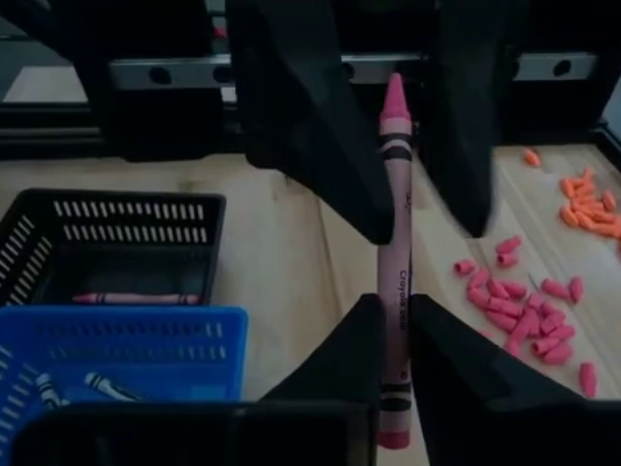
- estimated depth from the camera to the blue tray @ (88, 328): 29.3cm.
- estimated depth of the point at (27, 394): 29.5cm.
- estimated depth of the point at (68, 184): 44.3cm.
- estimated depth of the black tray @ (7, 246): 33.2cm.
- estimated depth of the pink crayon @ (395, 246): 10.0cm.
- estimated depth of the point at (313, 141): 11.1cm.
